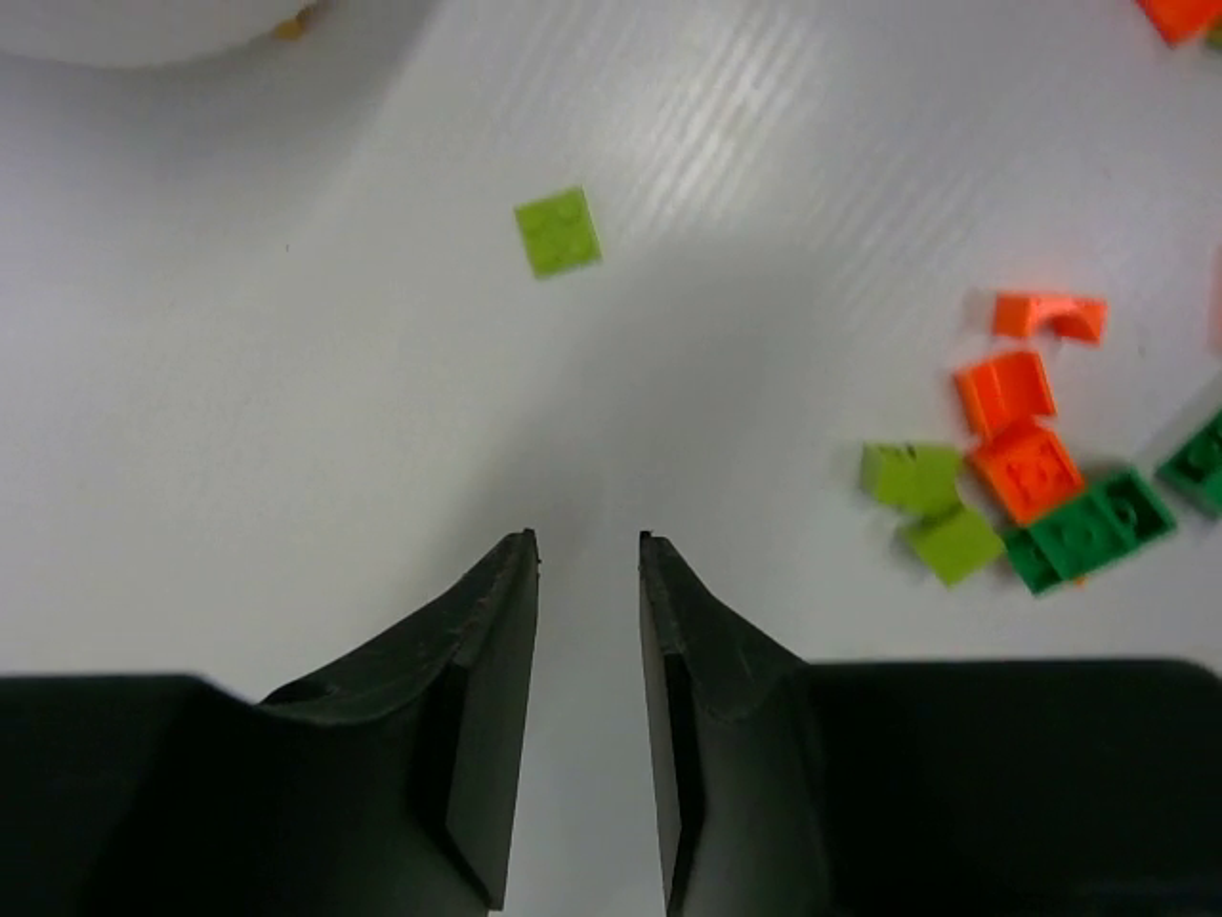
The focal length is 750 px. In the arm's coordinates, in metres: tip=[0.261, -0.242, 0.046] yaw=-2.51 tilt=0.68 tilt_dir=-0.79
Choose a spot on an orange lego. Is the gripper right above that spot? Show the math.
Orange lego: at (1028, 469)
Where the gripper would land: (607, 505)
Gap right in the image ~ 0.094 m
Gap up in the image ~ 0.013 m
Image right, in the arm's axes = (cos(yaw), sin(yaw)) = (cos(-2.51), sin(-2.51)) = (-0.807, -0.590)
Image up, in the arm's axes = (-sin(yaw), cos(yaw)) = (0.590, -0.807)
Move = gap right * image right + gap up * image up = 0.094 * (-0.807, -0.590) + 0.013 * (0.590, -0.807) = (-0.068, -0.066) m
New position = tip + move = (0.261, -0.242) + (-0.068, -0.066) = (0.193, -0.308) m
Length of the move = sqrt((-0.068)**2 + (-0.066)**2) = 0.095 m
Lined up (within 0.02 m)? 0.095 >= 0.02, so no
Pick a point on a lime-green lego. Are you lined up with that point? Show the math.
Lime-green lego: at (558, 224)
Where the gripper would land: (607, 505)
Gap right in the image ~ -0.010 m
Gap up in the image ~ 0.066 m
Image right, in the arm's axes = (cos(yaw), sin(yaw)) = (cos(-2.51), sin(-2.51)) = (-0.807, -0.590)
Image up, in the arm's axes = (-sin(yaw), cos(yaw)) = (0.590, -0.807)
Move = gap right * image right + gap up * image up = -0.010 * (-0.807, -0.590) + 0.066 * (0.590, -0.807) = (0.047, -0.047) m
New position = tip + move = (0.261, -0.242) + (0.047, -0.047) = (0.308, -0.289) m
Length of the move = sqrt(0.047**2 + (-0.047)**2) = 0.066 m
Lined up (within 0.02 m)? 0.066 >= 0.02, so no
